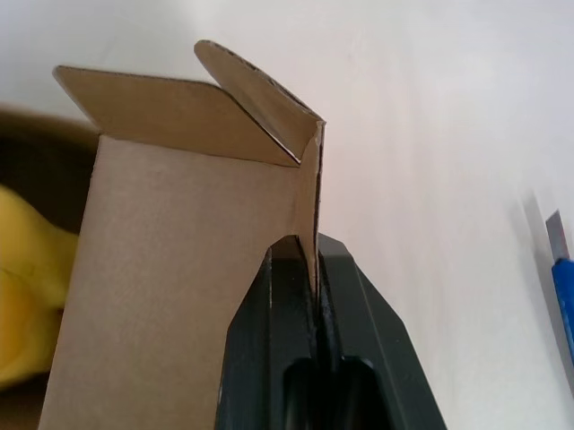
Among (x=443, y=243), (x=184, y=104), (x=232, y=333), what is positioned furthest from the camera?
(x=443, y=243)

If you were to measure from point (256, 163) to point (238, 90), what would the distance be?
1.19 inches

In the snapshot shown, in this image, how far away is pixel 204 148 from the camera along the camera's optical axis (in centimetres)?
11.7

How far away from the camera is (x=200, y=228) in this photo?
11.4 cm

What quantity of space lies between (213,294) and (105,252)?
0.132ft

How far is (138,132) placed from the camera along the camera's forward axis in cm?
11.8

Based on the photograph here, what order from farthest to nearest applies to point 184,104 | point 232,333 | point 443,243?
1. point 443,243
2. point 184,104
3. point 232,333

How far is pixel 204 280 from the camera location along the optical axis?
4.32 inches

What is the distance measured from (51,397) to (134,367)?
2.9cm

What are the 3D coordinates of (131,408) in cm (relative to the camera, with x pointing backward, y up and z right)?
(-10.4, -5.7, -4.4)

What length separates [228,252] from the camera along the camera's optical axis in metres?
0.111

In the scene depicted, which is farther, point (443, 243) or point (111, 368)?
point (443, 243)

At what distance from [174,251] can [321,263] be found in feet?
0.198

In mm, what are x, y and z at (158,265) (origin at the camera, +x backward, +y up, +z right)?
(-113, -16, -39)

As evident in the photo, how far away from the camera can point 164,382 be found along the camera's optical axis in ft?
0.342

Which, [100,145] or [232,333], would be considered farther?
[100,145]

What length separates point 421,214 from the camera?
7.69 inches

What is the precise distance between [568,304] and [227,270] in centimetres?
18.1

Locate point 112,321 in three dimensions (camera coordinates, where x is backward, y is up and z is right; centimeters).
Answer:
(-11.1, -3.4, -5.3)

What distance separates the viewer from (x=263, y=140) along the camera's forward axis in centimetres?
10.4

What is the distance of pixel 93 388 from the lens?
4.21 inches

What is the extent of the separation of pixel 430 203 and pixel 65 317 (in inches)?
7.00
